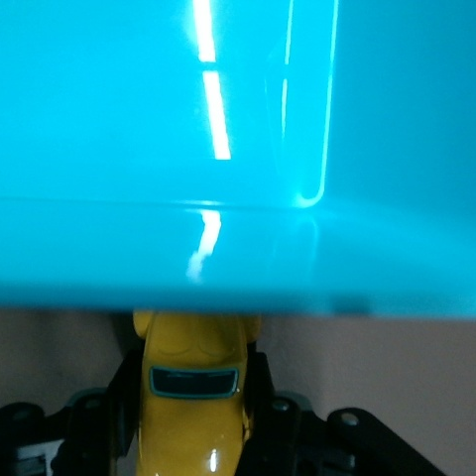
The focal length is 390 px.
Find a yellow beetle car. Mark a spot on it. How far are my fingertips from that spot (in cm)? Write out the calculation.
Where the fingertips would meet: pixel (196, 387), depth ≈ 16.4 cm
Yellow beetle car: pixel (193, 428), depth ≈ 12.8 cm
Ahead = object depth - fingertip depth = 12.8 - 16.4 = -3.6 cm
Right of the fingertips ≈ 0.1 cm
Down from the fingertips ≈ 0.0 cm
Straight-line distance = √(ahead² + right² + down²) = √((-3.6)² + 0.1² + 0.0²) = 3.6 cm
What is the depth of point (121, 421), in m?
0.122
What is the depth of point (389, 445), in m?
0.097
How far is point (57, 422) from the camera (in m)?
0.113
